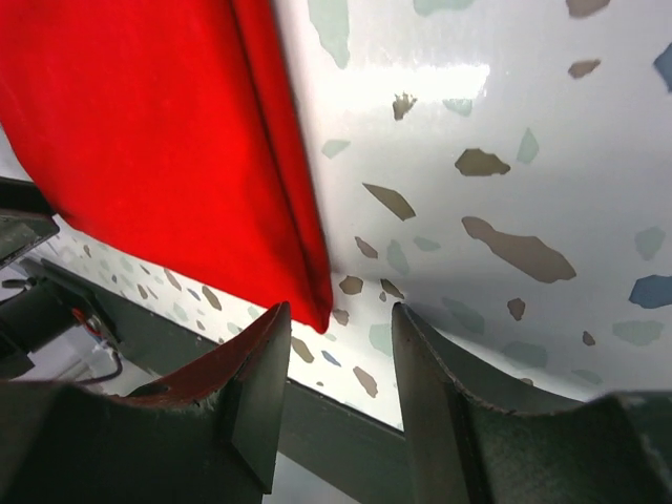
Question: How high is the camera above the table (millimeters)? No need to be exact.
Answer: 94

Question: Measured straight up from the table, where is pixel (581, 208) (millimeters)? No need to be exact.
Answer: 0

